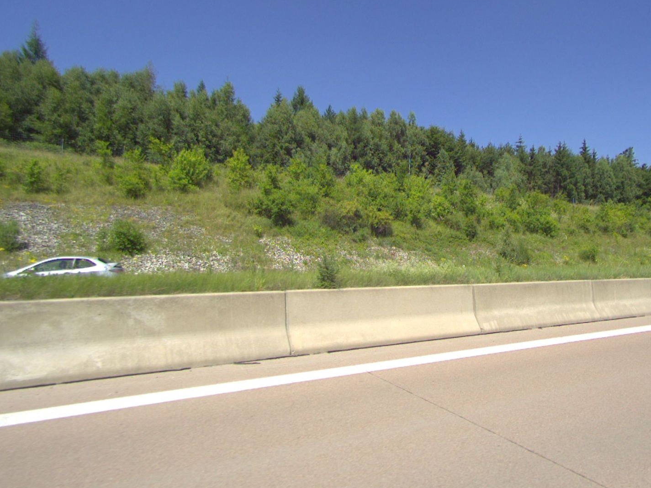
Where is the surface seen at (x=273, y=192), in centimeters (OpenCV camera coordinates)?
(-408, -388, 3594)

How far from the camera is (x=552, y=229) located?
167 ft

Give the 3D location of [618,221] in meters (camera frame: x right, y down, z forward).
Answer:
(41.07, -3.10, 60.43)

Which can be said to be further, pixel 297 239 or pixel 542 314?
pixel 297 239

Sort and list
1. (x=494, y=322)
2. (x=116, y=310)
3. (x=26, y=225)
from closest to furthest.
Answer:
1. (x=116, y=310)
2. (x=494, y=322)
3. (x=26, y=225)

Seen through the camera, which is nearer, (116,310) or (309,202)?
(116,310)

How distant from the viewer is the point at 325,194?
4111 cm

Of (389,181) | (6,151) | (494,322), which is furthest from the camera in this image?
(389,181)

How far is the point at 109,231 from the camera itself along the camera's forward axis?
27.8m

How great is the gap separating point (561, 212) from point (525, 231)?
55.1ft

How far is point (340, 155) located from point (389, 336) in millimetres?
62941

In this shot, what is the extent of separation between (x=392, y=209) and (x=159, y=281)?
38686 mm

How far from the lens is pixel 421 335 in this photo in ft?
22.9

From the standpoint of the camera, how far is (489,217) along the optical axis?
4747cm

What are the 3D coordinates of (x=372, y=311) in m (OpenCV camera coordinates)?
(0.73, 0.98, 6.82)

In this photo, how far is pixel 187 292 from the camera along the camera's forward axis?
568 centimetres

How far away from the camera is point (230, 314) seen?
5842 millimetres

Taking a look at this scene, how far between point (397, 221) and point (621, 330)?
34476 millimetres

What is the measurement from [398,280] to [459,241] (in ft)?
122

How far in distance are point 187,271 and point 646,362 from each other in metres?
6.42

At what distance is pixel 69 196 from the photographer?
3293 cm

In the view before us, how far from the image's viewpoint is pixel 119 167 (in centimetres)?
3910

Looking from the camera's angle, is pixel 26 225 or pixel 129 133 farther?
pixel 129 133
